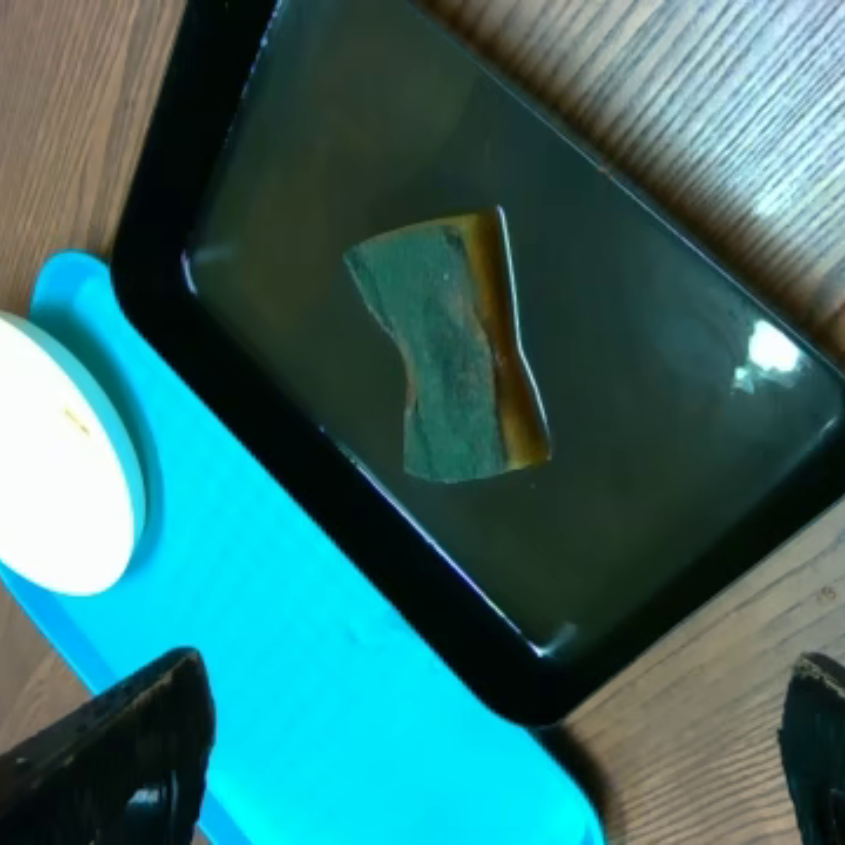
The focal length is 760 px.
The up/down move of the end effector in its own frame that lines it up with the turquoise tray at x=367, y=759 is 26.5 centimetres down.
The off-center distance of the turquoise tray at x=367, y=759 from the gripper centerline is 6.9 centimetres to the left.
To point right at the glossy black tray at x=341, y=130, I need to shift 6.0 centimetres to the left and 5.1 centimetres up.
